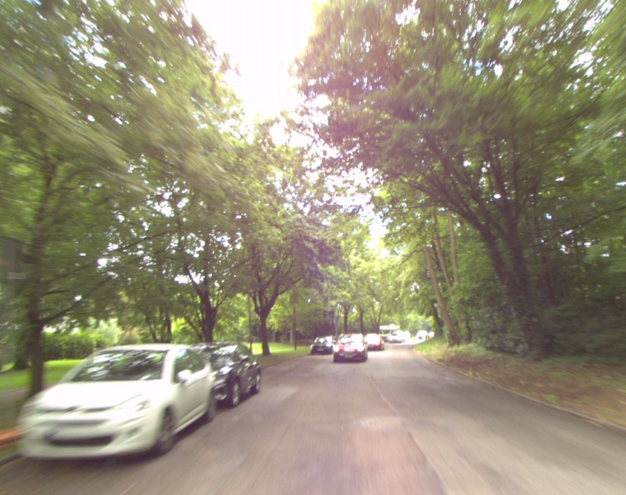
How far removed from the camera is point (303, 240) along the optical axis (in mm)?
20667

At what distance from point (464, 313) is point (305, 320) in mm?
20562

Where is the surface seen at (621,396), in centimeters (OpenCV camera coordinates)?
(638, 298, 833)

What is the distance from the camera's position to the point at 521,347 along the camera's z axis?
582 inches

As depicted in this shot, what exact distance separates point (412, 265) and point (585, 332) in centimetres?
2832

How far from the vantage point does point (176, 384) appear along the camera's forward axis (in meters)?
6.62

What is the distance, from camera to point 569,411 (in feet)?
27.0

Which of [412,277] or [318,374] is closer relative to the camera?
[318,374]

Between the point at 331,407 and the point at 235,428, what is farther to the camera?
the point at 331,407

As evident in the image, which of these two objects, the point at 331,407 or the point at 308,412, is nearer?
the point at 308,412

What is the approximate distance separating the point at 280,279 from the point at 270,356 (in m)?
5.72

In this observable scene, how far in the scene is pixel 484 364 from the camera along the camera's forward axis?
55.1 ft

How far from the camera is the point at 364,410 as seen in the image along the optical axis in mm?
9433

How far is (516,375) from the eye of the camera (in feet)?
42.9

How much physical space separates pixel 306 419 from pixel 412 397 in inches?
155

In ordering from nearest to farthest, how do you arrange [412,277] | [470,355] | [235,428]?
[235,428] < [470,355] < [412,277]

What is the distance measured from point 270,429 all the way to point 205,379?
60.9 inches

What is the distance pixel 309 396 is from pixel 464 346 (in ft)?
56.5

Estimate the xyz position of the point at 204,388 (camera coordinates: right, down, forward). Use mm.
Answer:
(-1958, 2558, 7852)

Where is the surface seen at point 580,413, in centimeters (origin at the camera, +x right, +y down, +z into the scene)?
(529, 320, 795)

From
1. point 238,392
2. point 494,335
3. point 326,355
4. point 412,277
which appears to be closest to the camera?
point 238,392

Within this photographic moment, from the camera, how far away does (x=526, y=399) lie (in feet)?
32.7

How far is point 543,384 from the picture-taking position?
11.1 meters
